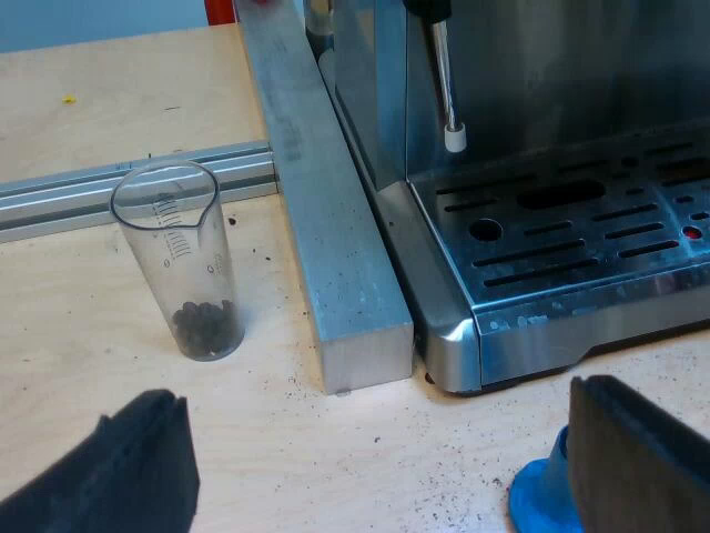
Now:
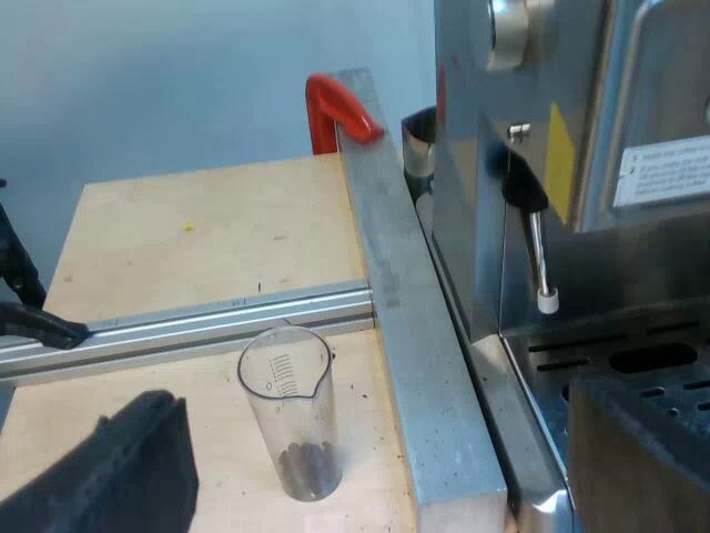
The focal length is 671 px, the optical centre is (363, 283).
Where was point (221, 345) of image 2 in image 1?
[106, 214]
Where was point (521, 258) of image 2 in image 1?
[426, 87]
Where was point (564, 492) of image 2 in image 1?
[470, 321]
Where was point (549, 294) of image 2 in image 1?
[456, 129]
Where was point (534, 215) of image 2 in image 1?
[438, 28]
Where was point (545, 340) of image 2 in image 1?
[452, 183]
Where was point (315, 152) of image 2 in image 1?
[211, 23]
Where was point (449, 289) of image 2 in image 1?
[354, 141]
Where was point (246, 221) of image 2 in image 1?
[134, 92]
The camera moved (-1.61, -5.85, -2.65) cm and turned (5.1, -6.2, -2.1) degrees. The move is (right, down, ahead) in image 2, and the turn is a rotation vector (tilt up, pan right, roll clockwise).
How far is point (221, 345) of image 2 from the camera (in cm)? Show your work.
In image 1: (106, 214)
Lens distortion: small
Corrected for the turn = (106, 214) rotated by (-5.1, 6.2, 2.1) degrees = (189, 268)
Shift in y = 268 - 345 = -77 px
Pixels from centre = 268 - 283 = -15 px
Depth = (focal length · move down - pixels from centre · move ahead) / shift = (671 · (-5.85) - (-15) · (-2.65)) / (-77) = (-3925.35 - 39.75) / (-77) = -3965.1 / (-77) = 51.5 cm
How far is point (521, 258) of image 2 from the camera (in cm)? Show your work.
In image 1: (426, 87)
Lens distortion: small
Corrected for the turn = (426, 87) rotated by (-5.1, 6.2, 2.1) degrees = (504, 151)
Shift in y = 151 - 258 = -107 px
Pixels from centre = 151 - 283 = -132 px
Depth = (focal length · move down - pixels from centre · move ahead) / shift = (671 · (-5.85) - (-132) · (-2.65)) / (-107) = (-3925.35 - 349.8) / (-107) = -4275.15 / (-107) = 40.0 cm
